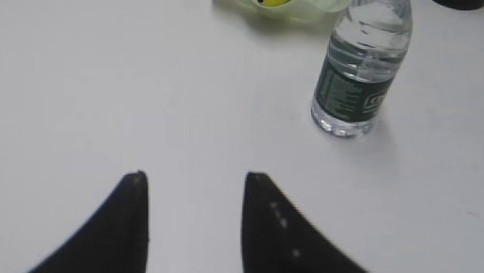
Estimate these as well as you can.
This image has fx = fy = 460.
### Work out how far left or right the bottle is from the claw.
Options: left 0.14m | right 0.14m
right 0.14m

### How far ahead of the fingertips, in the direction they point, is the bottle?
Options: 0.09m | 0.40m | 0.14m | 0.24m
0.24m

